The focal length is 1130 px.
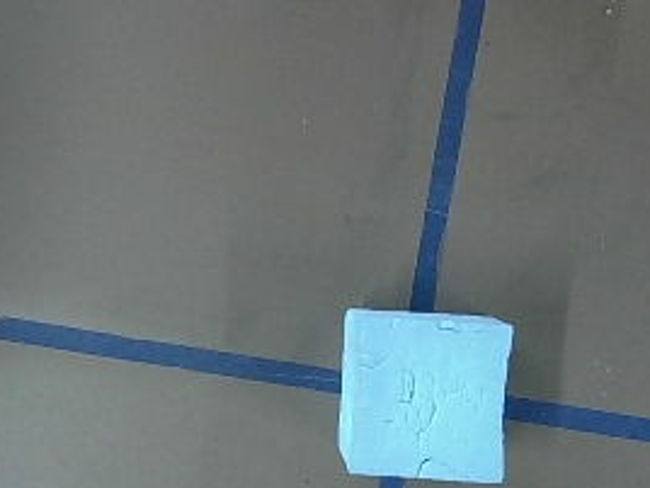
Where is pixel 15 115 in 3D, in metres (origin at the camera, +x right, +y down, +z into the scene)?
(-0.127, -0.052, 0.467)

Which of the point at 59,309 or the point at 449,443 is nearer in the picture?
the point at 449,443

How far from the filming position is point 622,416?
47.2cm

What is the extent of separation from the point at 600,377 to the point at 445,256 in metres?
0.083

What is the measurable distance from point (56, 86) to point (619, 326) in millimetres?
253

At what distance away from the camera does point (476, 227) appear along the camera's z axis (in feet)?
1.545

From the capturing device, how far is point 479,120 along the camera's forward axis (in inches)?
18.54

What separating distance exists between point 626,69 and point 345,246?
135 mm

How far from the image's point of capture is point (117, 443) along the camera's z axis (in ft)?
1.535

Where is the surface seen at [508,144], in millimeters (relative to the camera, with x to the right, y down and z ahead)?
(75, -40, 471)

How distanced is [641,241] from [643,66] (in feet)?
0.233

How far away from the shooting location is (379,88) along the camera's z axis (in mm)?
470

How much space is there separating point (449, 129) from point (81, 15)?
157mm

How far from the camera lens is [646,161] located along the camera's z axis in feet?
1.549

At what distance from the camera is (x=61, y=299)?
467mm

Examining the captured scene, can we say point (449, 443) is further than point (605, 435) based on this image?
No

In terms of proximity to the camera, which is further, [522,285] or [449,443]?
[522,285]

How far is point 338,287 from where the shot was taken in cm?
47.0

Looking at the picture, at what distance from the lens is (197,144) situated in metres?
0.469

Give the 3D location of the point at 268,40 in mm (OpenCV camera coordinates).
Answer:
(-23, -83, 469)

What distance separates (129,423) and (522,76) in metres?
0.217
